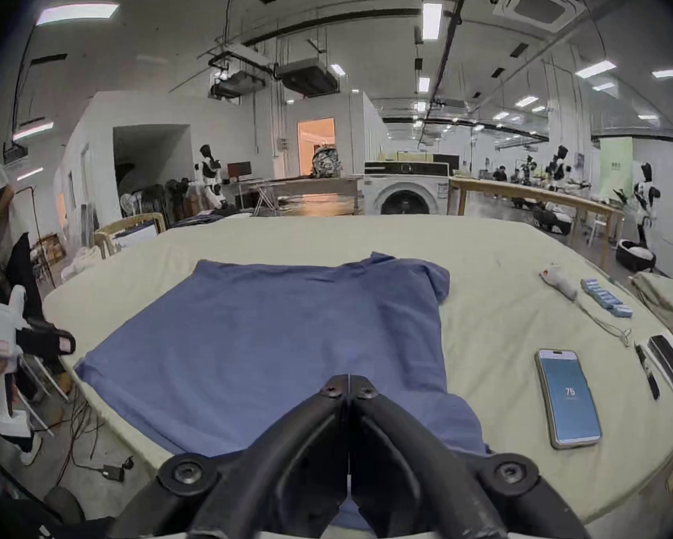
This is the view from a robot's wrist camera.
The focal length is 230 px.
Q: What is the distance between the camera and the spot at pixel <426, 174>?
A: 144.9 centimetres
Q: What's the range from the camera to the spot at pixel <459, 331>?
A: 31.7 centimetres
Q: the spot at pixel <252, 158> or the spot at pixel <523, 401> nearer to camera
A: the spot at pixel <523, 401>
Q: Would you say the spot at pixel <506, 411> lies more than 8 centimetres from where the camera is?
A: yes
